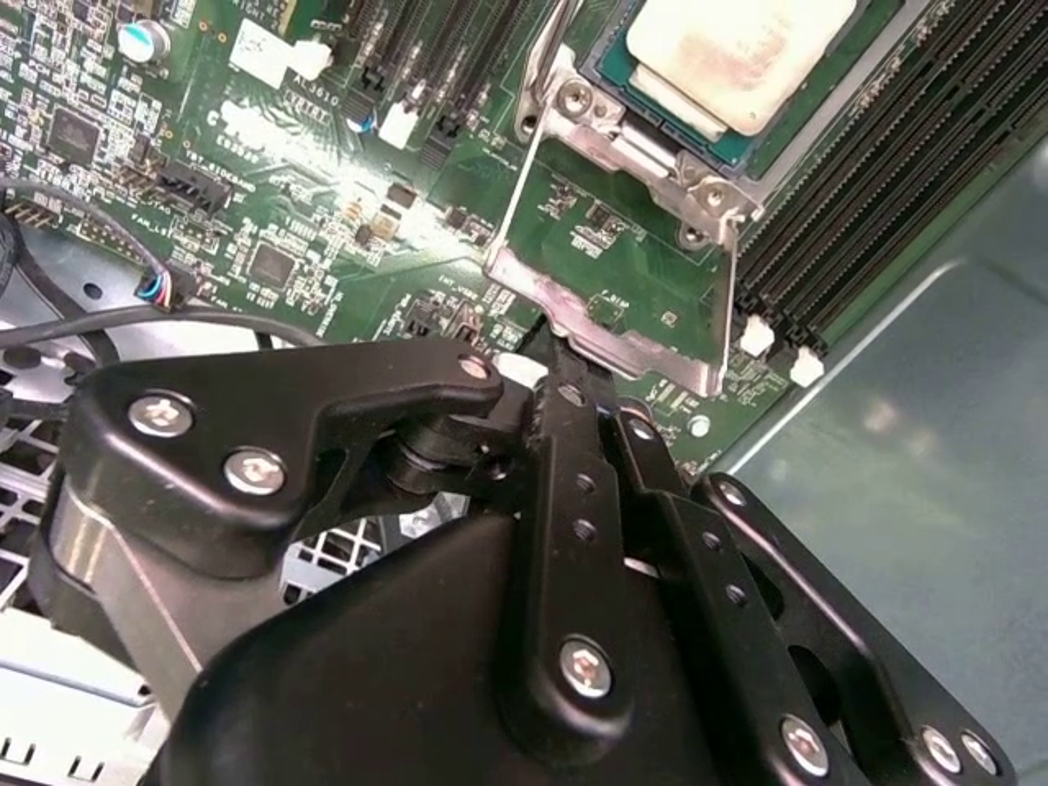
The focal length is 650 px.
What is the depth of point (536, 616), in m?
0.066
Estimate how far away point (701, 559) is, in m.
0.088
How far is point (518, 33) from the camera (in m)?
0.158
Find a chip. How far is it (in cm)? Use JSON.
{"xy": [74, 135], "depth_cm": 17.0}
